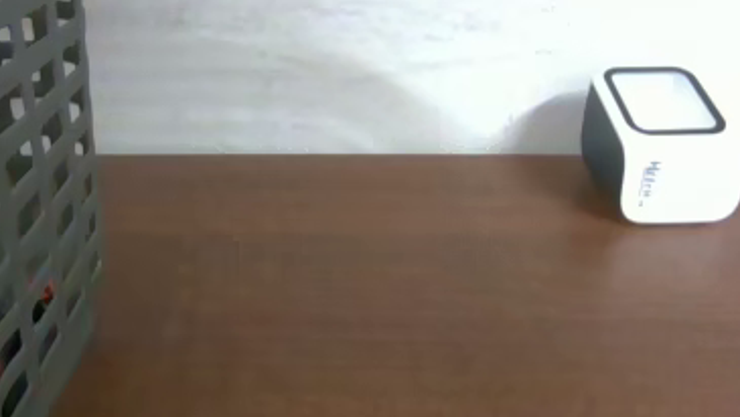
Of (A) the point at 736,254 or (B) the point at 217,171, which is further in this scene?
(B) the point at 217,171

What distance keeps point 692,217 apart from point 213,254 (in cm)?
35.8

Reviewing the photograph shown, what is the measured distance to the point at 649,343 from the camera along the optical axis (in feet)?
1.286

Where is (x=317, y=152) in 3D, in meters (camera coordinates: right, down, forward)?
(-0.052, -0.053, 0.635)

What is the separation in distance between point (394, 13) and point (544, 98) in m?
0.158

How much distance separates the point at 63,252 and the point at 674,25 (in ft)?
1.731

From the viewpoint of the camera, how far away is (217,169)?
593 mm

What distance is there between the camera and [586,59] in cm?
60.7

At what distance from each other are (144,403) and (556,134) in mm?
457

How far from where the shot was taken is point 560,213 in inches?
20.98

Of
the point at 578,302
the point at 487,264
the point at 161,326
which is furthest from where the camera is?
the point at 487,264

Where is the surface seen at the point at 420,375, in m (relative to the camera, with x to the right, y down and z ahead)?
(0.027, 0.092, 0.361)

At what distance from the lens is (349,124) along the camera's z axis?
0.629m

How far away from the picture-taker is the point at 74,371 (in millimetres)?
346

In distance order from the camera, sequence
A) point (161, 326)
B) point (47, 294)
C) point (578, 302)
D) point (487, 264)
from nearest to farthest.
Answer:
point (47, 294) < point (161, 326) < point (578, 302) < point (487, 264)

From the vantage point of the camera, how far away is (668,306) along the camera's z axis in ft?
1.396

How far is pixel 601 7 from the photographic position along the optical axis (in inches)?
23.09

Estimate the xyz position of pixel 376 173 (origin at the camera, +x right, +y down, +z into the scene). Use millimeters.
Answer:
(4, -31, 594)

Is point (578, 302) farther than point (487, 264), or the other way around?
point (487, 264)

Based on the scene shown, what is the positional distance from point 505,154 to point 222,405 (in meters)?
0.401

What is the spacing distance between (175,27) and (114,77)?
0.078m

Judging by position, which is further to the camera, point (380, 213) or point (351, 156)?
point (351, 156)

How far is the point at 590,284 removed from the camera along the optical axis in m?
0.444
